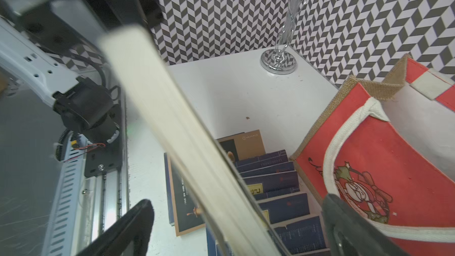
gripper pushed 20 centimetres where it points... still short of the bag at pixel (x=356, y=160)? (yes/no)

No

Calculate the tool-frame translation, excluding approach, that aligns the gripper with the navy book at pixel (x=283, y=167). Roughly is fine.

Right by 12 centimetres; down by 16 centimetres

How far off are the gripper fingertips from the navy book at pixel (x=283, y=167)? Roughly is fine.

28 centimetres

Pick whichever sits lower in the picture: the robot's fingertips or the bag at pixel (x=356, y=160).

The robot's fingertips

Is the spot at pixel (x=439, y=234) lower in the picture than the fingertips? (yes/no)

Yes

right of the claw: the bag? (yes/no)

Yes

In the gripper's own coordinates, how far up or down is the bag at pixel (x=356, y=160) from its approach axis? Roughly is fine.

Down by 9 centimetres

